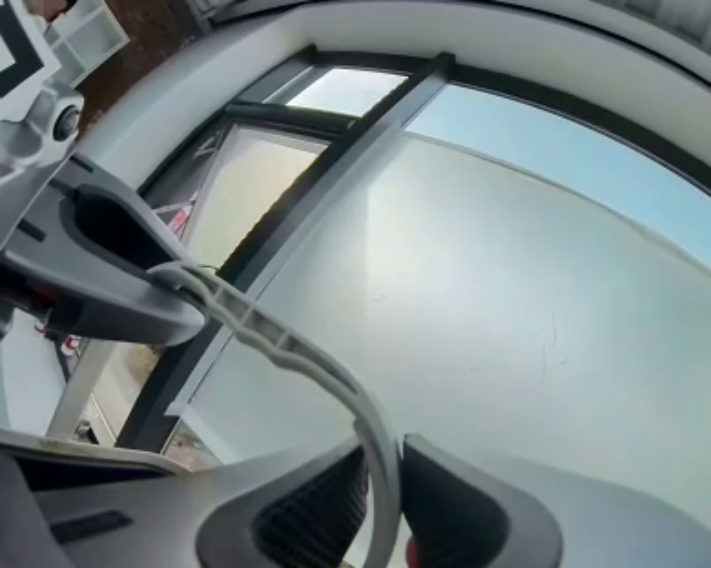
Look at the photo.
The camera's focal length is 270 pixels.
Operator: depth from camera for point (609, 275)
1: 105.4 centimetres
2: 188.2 centimetres
3: 336.0 centimetres
4: 59.0 centimetres
Robot: 4: 59.0 centimetres
Operator: depth from camera for point (312, 175)
1: 85.2 centimetres
2: 59.4 centimetres
Robot: 1: 85.2 centimetres
Operator: depth from camera for point (279, 79)
1: 441.9 centimetres
2: 252.2 centimetres
3: 143.9 centimetres
4: 82.1 centimetres
Robot: 3: 143.9 centimetres
Operator: depth from camera for point (250, 421)
1: 66.8 centimetres
2: 39.0 centimetres
3: 114.4 centimetres
Robot: 1: 66.8 centimetres
